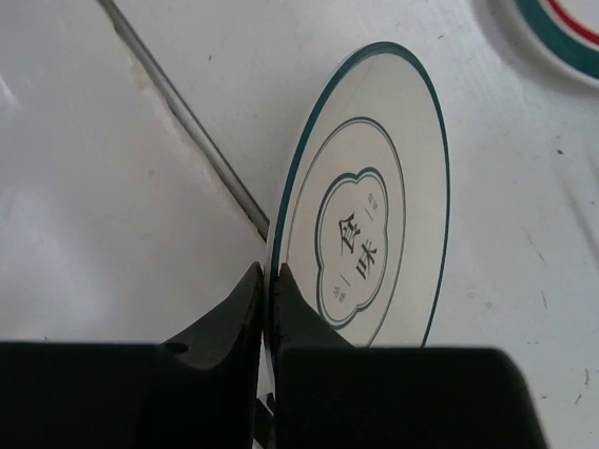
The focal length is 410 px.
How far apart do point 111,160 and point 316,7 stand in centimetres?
18.8

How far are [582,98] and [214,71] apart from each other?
244 millimetres

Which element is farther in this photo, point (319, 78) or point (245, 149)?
point (245, 149)

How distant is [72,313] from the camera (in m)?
0.37

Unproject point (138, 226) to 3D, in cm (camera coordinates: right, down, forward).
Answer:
(-13.0, 0.1, 33.0)

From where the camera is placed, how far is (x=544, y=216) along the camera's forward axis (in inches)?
11.60

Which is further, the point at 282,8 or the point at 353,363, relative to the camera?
the point at 282,8

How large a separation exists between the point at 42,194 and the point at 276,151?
199mm

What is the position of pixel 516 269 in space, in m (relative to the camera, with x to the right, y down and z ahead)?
(0.161, 0.033, 0.310)

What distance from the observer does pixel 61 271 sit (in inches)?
13.95

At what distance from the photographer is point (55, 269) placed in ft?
1.16

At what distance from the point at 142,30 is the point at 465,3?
215 millimetres

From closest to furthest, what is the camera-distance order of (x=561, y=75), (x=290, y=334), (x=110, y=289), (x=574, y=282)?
(x=290, y=334), (x=561, y=75), (x=574, y=282), (x=110, y=289)

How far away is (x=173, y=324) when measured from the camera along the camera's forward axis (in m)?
0.36

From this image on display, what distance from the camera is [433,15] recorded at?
262 millimetres

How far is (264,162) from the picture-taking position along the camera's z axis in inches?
12.00

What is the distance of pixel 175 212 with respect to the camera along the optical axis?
32.3cm

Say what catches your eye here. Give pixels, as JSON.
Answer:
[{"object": "held plate", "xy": [372, 200]}]
